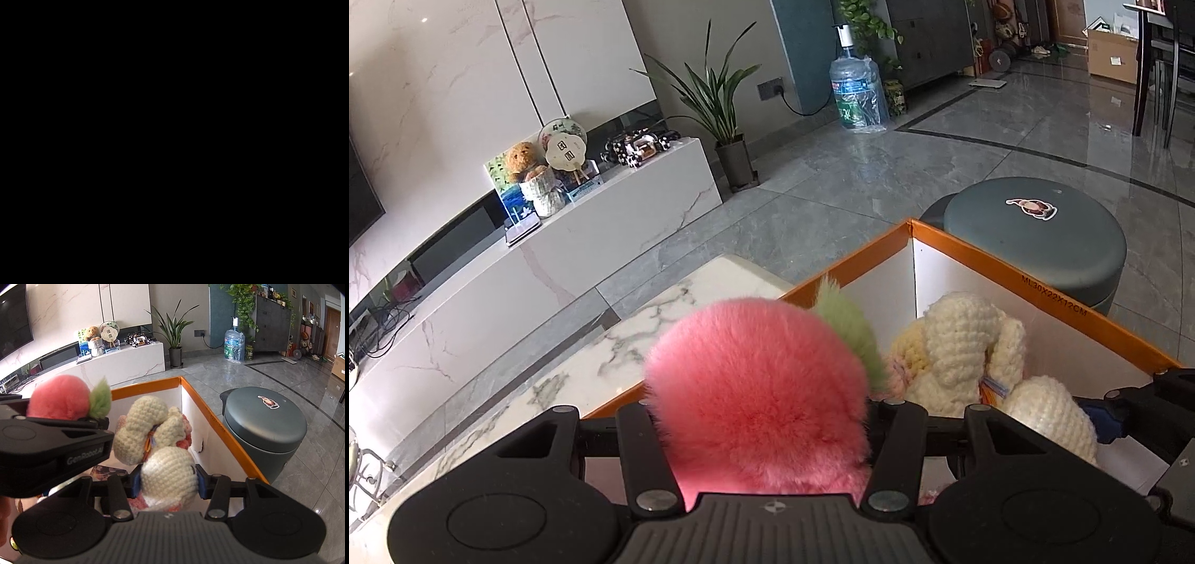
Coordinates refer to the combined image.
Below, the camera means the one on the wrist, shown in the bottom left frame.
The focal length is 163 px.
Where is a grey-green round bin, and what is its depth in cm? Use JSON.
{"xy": [265, 424], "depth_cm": 32.2}
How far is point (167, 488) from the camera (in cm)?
10.0
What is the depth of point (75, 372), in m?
1.206
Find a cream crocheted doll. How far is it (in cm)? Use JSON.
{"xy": [168, 473], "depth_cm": 10.2}
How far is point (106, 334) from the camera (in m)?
1.264
